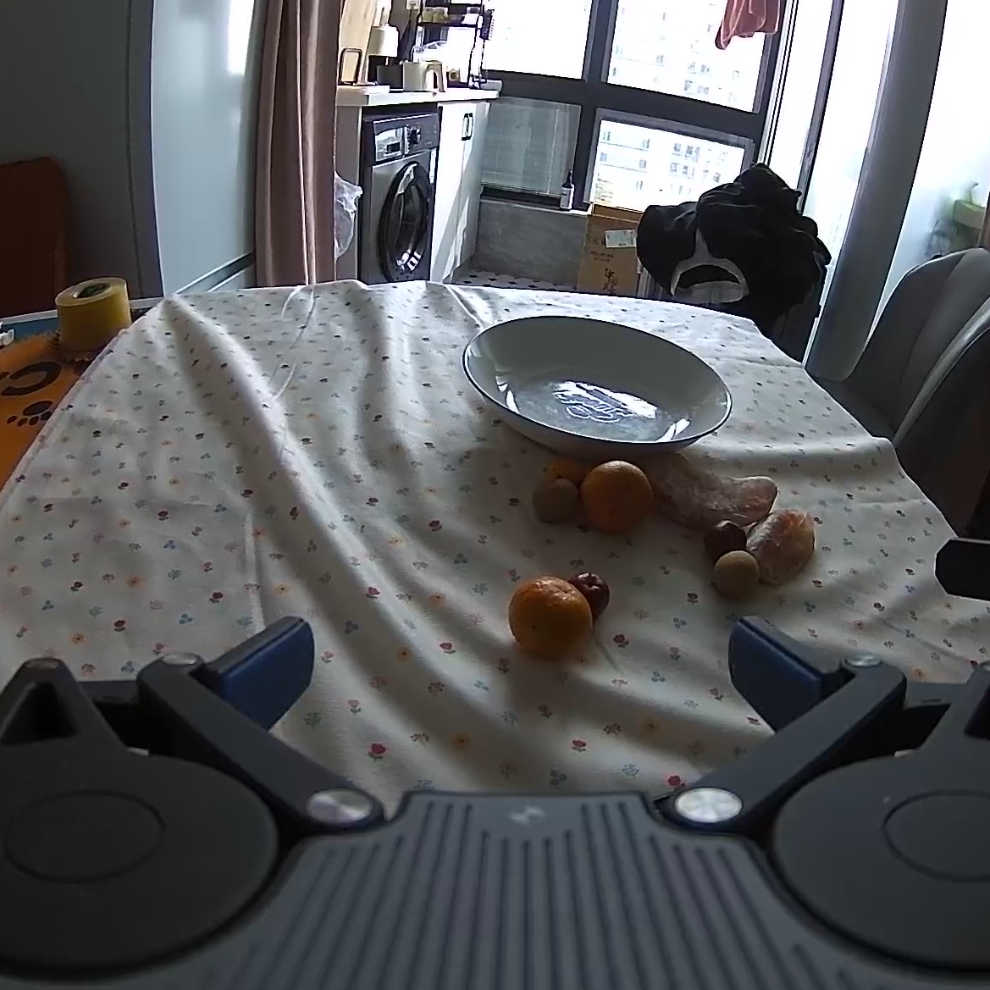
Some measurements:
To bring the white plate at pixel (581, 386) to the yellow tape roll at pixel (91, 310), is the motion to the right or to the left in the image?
Left
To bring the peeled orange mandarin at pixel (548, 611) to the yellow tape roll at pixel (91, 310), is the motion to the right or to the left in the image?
Left
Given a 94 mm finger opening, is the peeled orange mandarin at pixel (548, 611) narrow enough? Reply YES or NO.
YES
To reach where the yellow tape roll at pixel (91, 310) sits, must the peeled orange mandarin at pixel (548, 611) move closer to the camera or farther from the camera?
Farther
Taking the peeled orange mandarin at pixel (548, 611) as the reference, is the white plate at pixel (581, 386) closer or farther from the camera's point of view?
Farther
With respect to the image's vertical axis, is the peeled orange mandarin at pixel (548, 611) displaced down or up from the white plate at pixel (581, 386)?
Down
